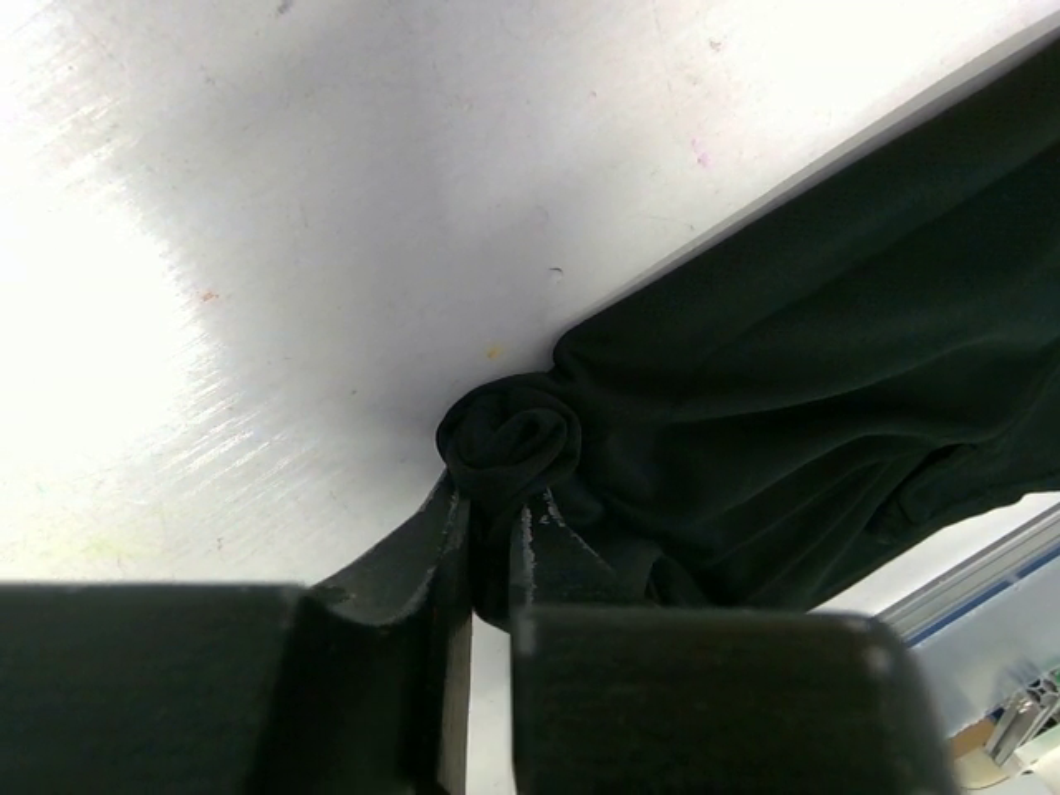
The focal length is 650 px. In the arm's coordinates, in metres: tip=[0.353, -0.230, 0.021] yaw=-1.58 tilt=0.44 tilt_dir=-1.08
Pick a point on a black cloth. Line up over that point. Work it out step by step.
Black cloth: pixel (833, 388)
Where the gripper would land: (486, 448)
Error right in the picture ≈ 0.088 m
Error up in the picture ≈ 0.007 m
Picture right, in the arm's axes = (cos(yaw), sin(yaw)) = (cos(-1.58), sin(-1.58)) = (-0.009, -1.000)
Picture up, in the arm's axes = (-sin(yaw), cos(yaw)) = (1.000, -0.009)
Move = error right × picture right + error up × picture up = 0.088 × (-0.009, -1.000) + 0.007 × (1.000, -0.009) = (0.006, -0.088) m
Goal = tip + move = (0.353, -0.230) + (0.006, -0.088) = (0.359, -0.318) m
Distance to move = √(0.006² + (-0.088)²) = 0.088 m
Lined up to begin with (within 0.02 m)? 0.088 ≥ 0.02, so no
